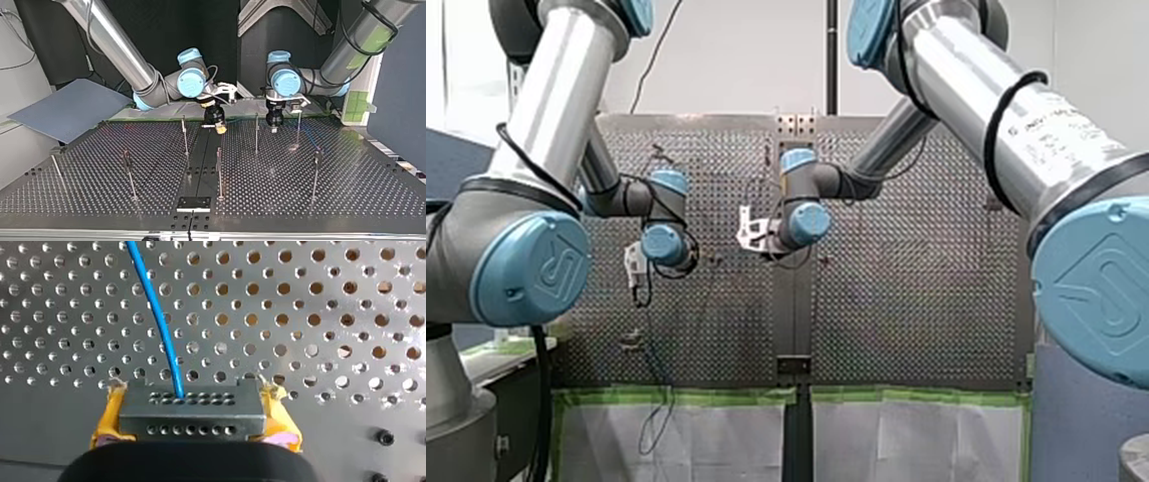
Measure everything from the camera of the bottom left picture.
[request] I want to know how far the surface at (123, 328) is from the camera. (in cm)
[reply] 28.6
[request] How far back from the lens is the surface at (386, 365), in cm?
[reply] 26.9
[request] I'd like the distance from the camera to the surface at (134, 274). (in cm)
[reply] 28.3
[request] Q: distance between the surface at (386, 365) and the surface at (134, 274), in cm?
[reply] 18.6
